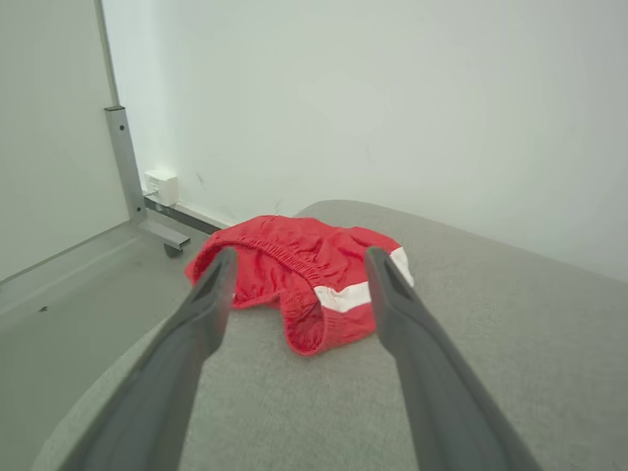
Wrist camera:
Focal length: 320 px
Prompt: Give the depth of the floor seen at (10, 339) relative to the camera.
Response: 58.7 centimeters

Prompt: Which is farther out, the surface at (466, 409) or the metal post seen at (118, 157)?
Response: the metal post seen at (118, 157)

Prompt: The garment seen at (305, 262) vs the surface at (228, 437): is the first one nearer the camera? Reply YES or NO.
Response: NO

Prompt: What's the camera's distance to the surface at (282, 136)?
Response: 71.4 centimeters

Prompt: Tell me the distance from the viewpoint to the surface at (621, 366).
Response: 26.0 centimeters

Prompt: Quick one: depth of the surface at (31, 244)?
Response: 63.5 centimeters

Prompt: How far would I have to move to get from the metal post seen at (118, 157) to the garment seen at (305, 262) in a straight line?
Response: 70.6 centimeters

